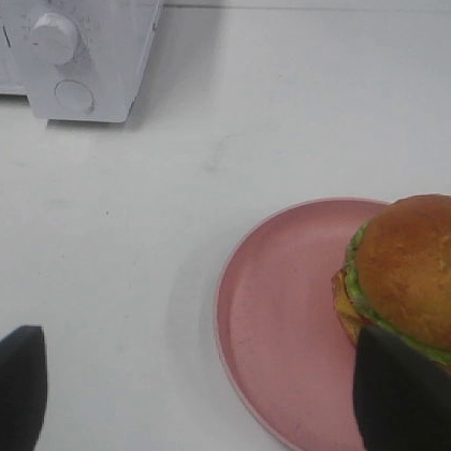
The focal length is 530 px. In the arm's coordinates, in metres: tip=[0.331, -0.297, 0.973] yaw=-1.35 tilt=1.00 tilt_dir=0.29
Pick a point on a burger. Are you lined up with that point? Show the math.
Burger: pixel (436, 271)
Going straight down, the gripper lands: below the picture
Offset right in the picture: about 0.115 m
Offset up in the picture: about 0.103 m
Picture right, in the arm's axes = (cos(yaw), sin(yaw)) = (cos(-1.35), sin(-1.35)) = (0.219, -0.976)
Picture up, in the arm's axes = (-sin(yaw), cos(yaw)) = (0.976, 0.219)
Move = offset right * picture right + offset up * picture up = 0.115 * (0.219, -0.976) + 0.103 * (0.976, 0.219) = (0.126, -0.090) m
New position = tip + move = (0.331, -0.297) + (0.126, -0.090) = (0.457, -0.387) m
Length of the move = sqrt(0.126^2 + (-0.090)^2) = 0.155 m
Lined up (within 0.02 m)? 0.155 >= 0.02, so no
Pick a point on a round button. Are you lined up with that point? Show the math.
Round button: pixel (55, 37)
Going straight down, the gripper lands: below the picture
Offset right in the picture: about -0.127 m
Offset up in the picture: about 0.333 m
Picture right, in the arm's axes = (cos(yaw), sin(yaw)) = (cos(-1.35), sin(-1.35)) = (0.219, -0.976)
Picture up, in the arm's axes = (-sin(yaw), cos(yaw)) = (0.976, 0.219)
Move = offset right * picture right + offset up * picture up = -0.127 * (0.219, -0.976) + 0.333 * (0.976, 0.219) = (0.297, 0.197) m
New position = tip + move = (0.331, -0.297) + (0.297, 0.197) = (0.628, -0.100) m
Length of the move = sqrt(0.297^2 + 0.197^2) = 0.356 m
Lined up (within 0.02 m)? 0.356 >= 0.02, so no
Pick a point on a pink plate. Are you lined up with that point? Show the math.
Pink plate: pixel (286, 351)
Going straight down, the gripper lands: below the picture
Offset right in the picture: about 0.041 m
Offset up in the picture: about 0.101 m
Picture right, in the arm's axes = (cos(yaw), sin(yaw)) = (cos(-1.35), sin(-1.35)) = (0.219, -0.976)
Picture up, in the arm's axes = (-sin(yaw), cos(yaw)) = (0.976, 0.219)
Move = offset right * picture right + offset up * picture up = 0.041 * (0.219, -0.976) + 0.101 * (0.976, 0.219) = (0.108, -0.018) m
New position = tip + move = (0.331, -0.297) + (0.108, -0.018) = (0.439, -0.315) m
Length of the move = sqrt(0.108^2 + (-0.018)^2) = 0.109 m
Lined up (within 0.02 m)? 0.109 >= 0.02, so no
